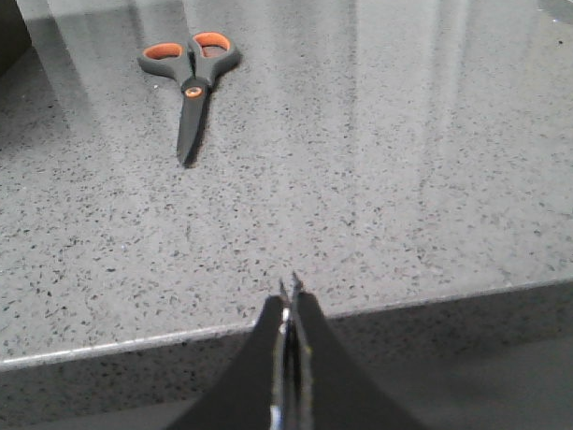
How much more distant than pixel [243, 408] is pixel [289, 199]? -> 15.3 cm.
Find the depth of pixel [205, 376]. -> 17.3 cm.
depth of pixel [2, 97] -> 34.9 cm.
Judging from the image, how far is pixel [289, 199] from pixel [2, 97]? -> 26.4 cm.
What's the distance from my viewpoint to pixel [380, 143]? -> 25.5 cm.
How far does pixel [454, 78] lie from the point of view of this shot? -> 31.4 cm.
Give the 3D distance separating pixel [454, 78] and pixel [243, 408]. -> 30.0 cm.
